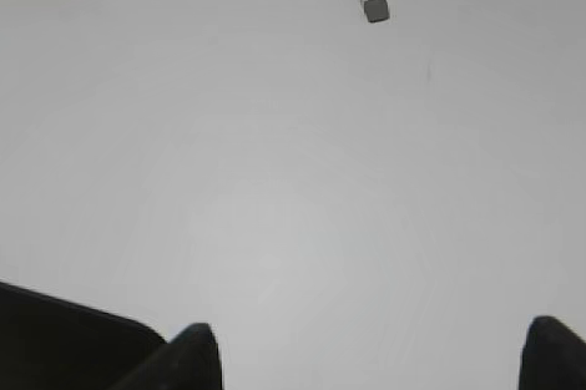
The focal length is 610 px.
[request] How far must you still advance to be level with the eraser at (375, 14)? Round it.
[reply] 0.35 m
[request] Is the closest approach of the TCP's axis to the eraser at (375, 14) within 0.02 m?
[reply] No
